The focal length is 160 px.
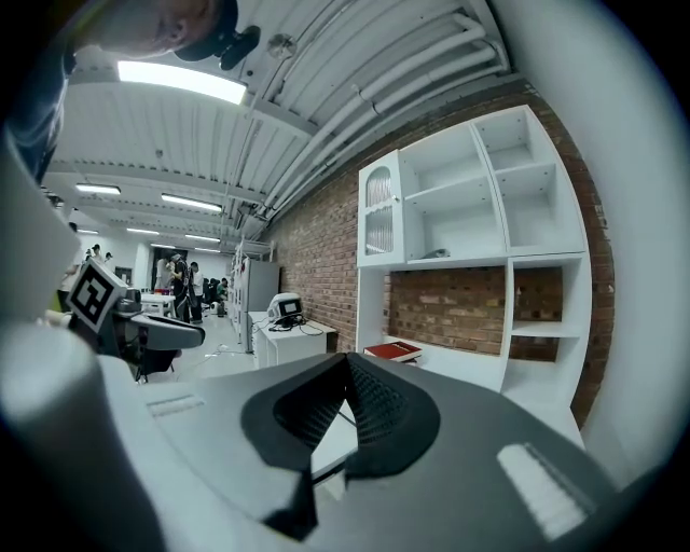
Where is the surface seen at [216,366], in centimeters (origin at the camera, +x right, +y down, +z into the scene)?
(-177.9, 123.9, 162.8)

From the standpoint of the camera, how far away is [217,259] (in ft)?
13.15

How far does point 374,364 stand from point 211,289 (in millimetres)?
5978

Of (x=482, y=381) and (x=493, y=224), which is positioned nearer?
(x=482, y=381)

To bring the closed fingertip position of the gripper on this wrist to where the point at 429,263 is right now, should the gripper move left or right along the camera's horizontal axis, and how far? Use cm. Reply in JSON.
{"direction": "right", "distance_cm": 35.2}

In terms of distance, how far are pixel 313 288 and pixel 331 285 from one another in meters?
0.35

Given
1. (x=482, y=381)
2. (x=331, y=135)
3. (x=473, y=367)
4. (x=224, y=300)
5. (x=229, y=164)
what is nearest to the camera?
(x=482, y=381)

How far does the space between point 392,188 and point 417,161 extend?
0.27m

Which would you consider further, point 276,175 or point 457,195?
point 276,175

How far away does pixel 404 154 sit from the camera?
74.7 cm

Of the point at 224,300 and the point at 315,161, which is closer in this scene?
the point at 315,161

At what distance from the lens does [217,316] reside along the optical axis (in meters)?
3.94

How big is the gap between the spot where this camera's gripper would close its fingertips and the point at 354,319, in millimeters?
1258

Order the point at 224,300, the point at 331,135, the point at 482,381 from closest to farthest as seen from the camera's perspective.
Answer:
the point at 482,381, the point at 331,135, the point at 224,300

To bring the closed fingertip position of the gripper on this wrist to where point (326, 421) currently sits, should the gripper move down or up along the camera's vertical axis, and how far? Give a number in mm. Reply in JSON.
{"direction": "down", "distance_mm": 39}

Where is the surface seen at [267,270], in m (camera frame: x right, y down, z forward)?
(-1.311, -0.051, 2.445)

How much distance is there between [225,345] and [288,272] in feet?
5.74

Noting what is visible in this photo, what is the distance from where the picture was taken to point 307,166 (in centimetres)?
166.5

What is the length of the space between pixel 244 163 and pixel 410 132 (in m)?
2.30

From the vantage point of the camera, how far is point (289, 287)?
92.13 inches

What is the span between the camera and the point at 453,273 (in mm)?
790

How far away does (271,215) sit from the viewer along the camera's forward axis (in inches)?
111.58

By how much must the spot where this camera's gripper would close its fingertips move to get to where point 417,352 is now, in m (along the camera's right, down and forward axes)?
(0.337, 0.330, 0.604)

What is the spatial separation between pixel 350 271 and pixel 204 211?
13.147 feet

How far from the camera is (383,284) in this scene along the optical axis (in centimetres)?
103.8

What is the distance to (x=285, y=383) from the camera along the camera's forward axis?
65 mm

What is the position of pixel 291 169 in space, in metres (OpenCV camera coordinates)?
(-0.692, -1.235, 1.687)
